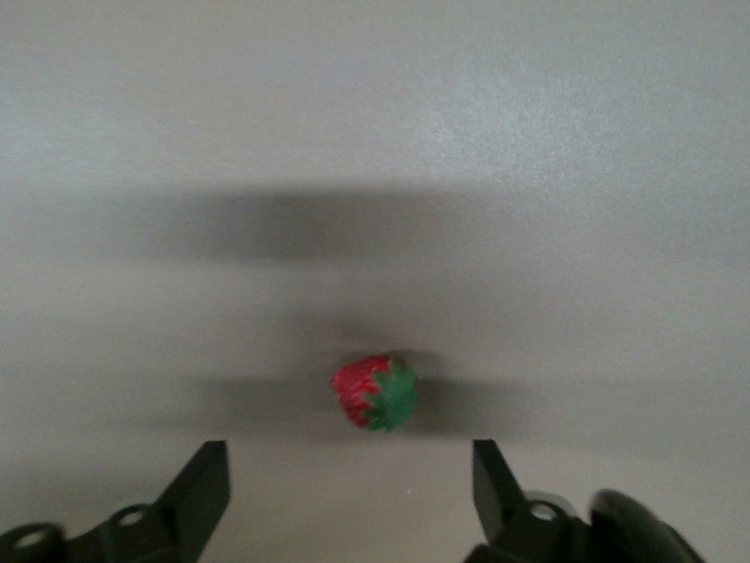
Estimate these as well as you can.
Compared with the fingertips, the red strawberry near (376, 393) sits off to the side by 1.1 centimetres to the right.
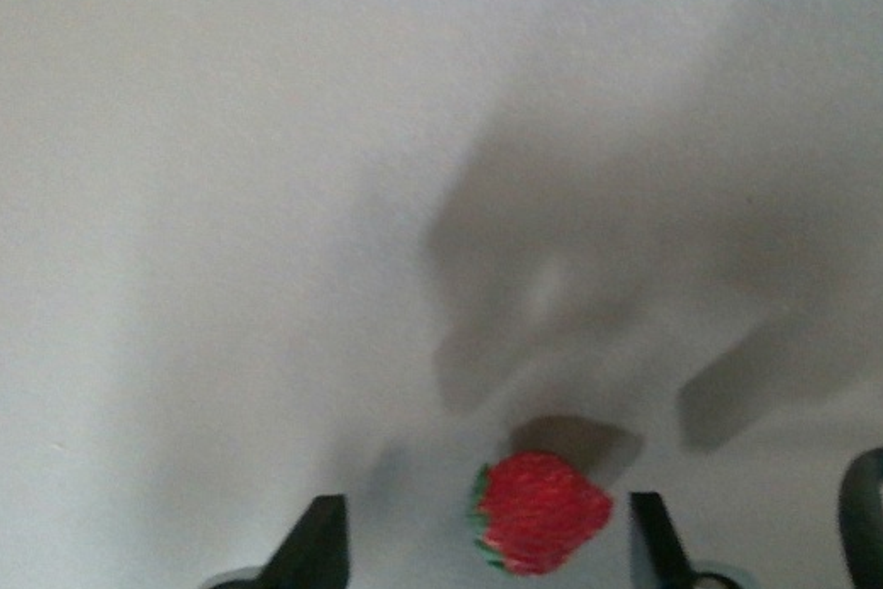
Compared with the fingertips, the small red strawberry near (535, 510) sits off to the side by 1.2 centimetres to the right.
